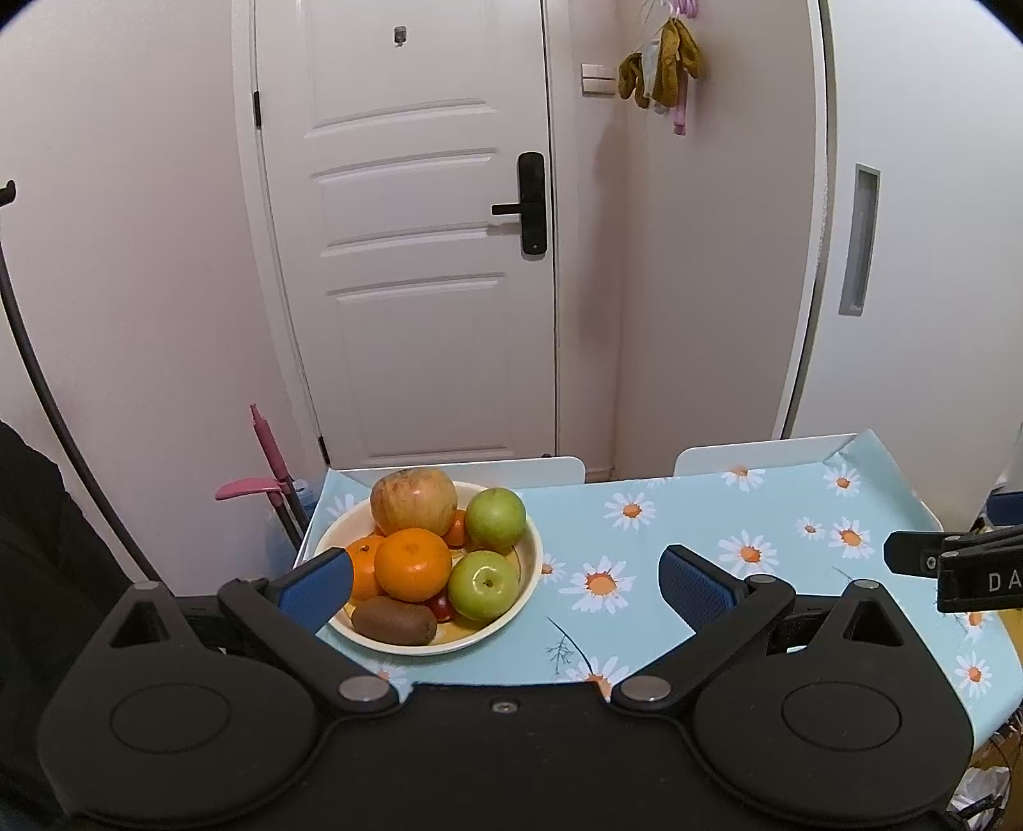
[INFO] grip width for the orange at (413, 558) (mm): 56
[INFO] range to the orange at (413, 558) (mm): 331
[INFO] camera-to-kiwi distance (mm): 325
